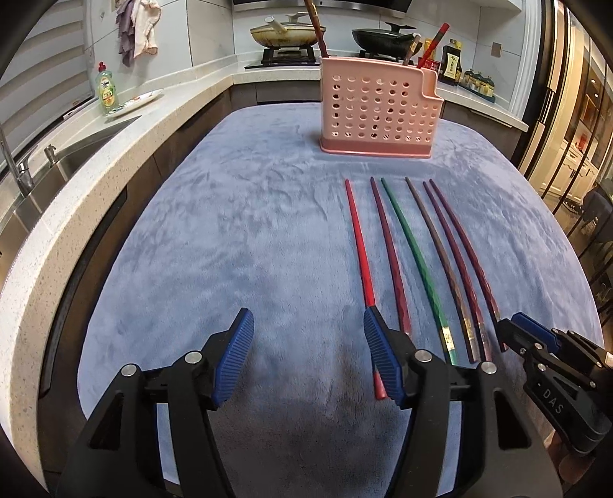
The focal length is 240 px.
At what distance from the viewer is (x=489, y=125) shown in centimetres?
69.5

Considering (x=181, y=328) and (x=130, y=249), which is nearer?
(x=181, y=328)

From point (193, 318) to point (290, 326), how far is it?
7.9cm

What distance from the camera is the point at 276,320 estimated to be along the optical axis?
6.74 inches

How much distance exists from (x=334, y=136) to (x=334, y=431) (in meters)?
0.34

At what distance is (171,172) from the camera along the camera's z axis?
39.7cm

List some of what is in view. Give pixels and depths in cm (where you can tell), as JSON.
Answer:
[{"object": "wok", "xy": [383, 36]}, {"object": "pink perforated holder", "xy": [377, 111], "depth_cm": 27.4}, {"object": "stone counter", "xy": [77, 179]}, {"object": "dish soap bottle", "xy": [106, 89]}, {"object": "pan", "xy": [287, 34]}, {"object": "sink", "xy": [46, 185]}]

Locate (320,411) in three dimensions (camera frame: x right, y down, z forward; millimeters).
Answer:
(9, 106, 128)

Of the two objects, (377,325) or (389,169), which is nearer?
(377,325)

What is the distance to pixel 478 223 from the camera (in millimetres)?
235

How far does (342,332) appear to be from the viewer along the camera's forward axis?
16.5 cm

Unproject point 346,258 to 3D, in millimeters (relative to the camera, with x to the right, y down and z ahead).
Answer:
(35, 8, 208)

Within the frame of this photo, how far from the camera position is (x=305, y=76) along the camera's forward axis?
628mm

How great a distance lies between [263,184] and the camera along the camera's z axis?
280 millimetres

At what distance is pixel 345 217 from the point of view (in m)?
0.24

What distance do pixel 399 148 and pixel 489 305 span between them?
258 mm

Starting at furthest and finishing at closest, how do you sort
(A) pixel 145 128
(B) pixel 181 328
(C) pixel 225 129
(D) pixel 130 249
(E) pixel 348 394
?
(C) pixel 225 129
(A) pixel 145 128
(D) pixel 130 249
(B) pixel 181 328
(E) pixel 348 394

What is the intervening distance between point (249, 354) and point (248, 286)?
0.06 meters
